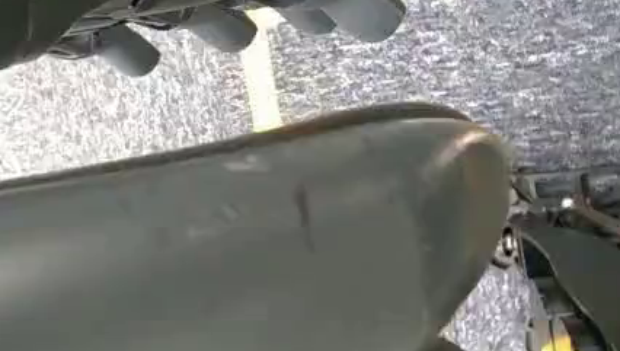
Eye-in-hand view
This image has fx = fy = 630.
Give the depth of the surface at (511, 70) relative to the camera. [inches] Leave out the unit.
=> 23.9
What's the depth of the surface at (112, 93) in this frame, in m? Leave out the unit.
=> 0.932
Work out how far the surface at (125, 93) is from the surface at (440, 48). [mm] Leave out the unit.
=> 488
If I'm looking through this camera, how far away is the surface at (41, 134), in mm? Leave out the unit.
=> 1063
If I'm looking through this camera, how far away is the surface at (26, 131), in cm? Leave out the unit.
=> 108.3
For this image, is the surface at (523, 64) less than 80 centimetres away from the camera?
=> Yes
